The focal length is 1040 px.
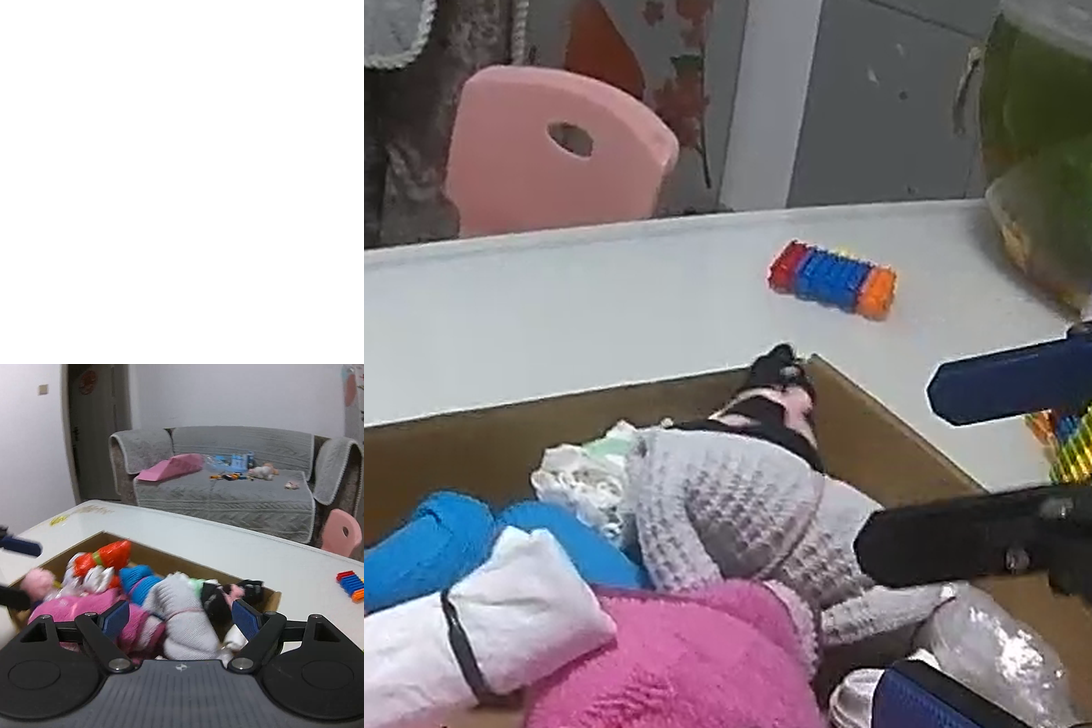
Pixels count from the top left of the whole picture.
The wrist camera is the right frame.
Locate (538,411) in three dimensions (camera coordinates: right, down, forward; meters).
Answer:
(-0.063, 0.016, 0.338)

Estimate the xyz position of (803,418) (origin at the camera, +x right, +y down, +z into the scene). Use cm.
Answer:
(2.6, 1.8, 35.3)

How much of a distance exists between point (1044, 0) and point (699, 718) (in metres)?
0.521

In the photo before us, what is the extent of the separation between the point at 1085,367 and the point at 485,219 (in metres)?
0.797

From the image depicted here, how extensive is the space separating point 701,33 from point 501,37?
0.485 m

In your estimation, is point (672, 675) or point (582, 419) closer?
point (672, 675)

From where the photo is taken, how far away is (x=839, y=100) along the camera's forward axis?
152.0 cm

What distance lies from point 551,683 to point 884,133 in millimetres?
1336

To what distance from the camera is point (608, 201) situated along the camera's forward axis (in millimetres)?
868

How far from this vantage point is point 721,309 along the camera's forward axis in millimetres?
540

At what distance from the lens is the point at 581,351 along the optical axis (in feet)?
1.552

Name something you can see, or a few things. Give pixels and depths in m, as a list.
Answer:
- block strip (831, 279): 0.569 m

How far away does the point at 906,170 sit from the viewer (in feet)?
4.733

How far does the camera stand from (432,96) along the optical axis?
1147mm

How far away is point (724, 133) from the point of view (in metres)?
1.718

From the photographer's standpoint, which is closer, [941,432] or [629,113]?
[941,432]

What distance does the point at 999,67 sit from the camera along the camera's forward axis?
626mm

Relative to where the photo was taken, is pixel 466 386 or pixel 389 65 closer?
pixel 466 386
